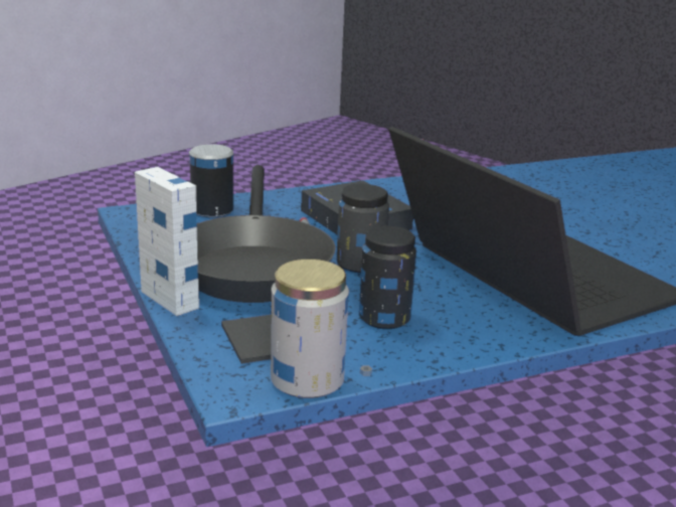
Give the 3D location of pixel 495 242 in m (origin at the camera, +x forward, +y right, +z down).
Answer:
(1.185, 0.217, -0.015)

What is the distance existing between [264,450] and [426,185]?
1.179 m

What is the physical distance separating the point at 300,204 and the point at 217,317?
0.444m

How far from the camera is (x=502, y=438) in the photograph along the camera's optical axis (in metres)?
2.319

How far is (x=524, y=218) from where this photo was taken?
42.85 inches

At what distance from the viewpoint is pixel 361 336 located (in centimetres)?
111.4

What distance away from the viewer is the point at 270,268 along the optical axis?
128.3 cm

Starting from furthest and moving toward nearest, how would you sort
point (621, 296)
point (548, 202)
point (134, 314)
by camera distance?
point (134, 314) > point (621, 296) > point (548, 202)

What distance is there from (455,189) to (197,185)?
468 millimetres

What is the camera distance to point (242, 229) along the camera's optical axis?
4.452 feet

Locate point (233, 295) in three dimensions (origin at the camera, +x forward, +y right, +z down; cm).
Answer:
(117.5, -14.2, 5.7)

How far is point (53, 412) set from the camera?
2.338 meters

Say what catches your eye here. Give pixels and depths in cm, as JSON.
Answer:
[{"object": "pan", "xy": [254, 249], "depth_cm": 134.2}, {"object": "can", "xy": [212, 180], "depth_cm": 143.6}, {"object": "jar", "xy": [357, 220], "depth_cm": 125.1}]

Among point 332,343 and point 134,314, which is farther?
point 134,314

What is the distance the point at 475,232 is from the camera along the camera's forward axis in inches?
47.99

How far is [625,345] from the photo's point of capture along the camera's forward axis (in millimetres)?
1147

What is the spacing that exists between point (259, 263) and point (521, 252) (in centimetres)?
39.5

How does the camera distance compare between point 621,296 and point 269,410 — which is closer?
point 269,410
